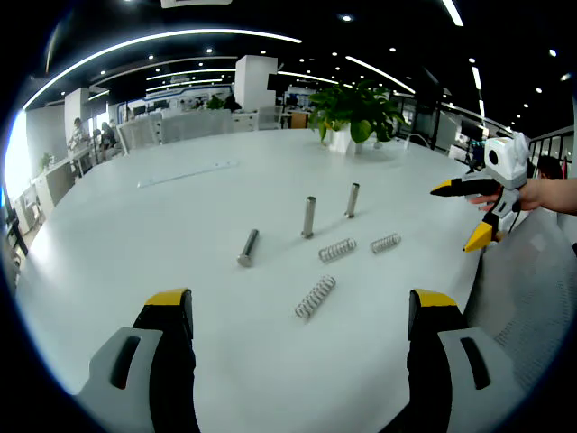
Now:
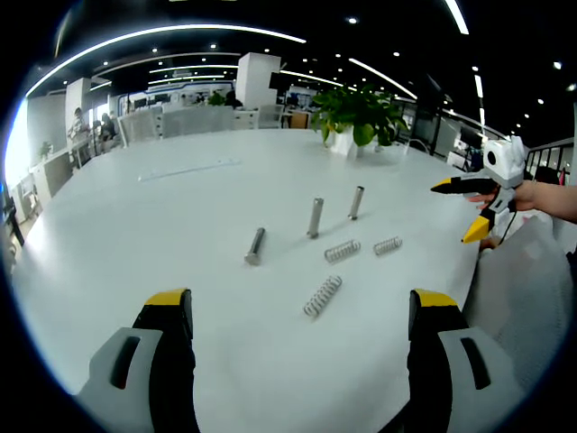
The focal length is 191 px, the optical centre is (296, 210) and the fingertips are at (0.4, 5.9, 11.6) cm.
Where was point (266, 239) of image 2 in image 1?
[259, 241]
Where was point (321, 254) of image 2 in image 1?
[315, 254]
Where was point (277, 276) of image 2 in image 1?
[270, 277]
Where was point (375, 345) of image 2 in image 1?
[371, 346]
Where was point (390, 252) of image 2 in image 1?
[388, 249]
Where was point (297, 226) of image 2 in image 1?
[292, 227]
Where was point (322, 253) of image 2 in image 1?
[316, 252]
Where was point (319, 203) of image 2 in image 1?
[312, 202]
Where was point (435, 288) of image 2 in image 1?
[435, 287]
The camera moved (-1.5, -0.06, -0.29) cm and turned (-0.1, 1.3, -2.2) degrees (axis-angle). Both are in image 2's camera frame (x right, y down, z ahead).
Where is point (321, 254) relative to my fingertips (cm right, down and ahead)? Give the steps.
In image 1: (315, 254)
Lens distortion: small
Corrected for the turn = (315, 254) rotated by (0.1, -1.3, 2.2) degrees = (309, 254)
Disparity in x = 309 - 321 = -12 px
Pixels from centre = 309 - 296 = 13 px
Depth = (focal length * move right - pixels from centre * move ahead) / disparity = (191 * (-1.5) - 13 * (-0.29)) / (-12) = (-286.5 - (-3.77)) / (-12) = -282.73 / (-12) = 23.6 cm
Right of the camera: about 3.2 cm
Down from the camera: about 5.6 cm
From the fingertips = (right, down, depth) - fingertips = (3.2, 5.6, 23.6) - (0.4, 5.9, 11.6) = (2.8, -0.3, 12.0) cm
Between the fingers? no
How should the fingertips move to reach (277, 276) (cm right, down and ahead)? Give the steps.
In image 1: (270, 277)
Lens distortion: small
Corrected for the turn = (270, 277) rotated by (0.1, -1.3, 2.2) degrees = (263, 276)
Disparity in x = 263 - 277 = -14 px
Pixels from centre = 263 - 296 = -33 px
Depth = (focal length * move right - pixels from centre * move ahead) / disparity = (191 * (-1.5) - (-33) * (-0.29)) / (-14) = (-286.5 - 9.57) / (-14) = -296.07 / (-14) = 21.1 cm
Right of the camera: about -2.2 cm
Down from the camera: about 7.6 cm
From the fingertips = (right, down, depth) - fingertips = (-2.2, 7.6, 21.1) - (0.4, 5.9, 11.6) = (-2.6, 1.7, 9.5) cm
Between the fingers? no
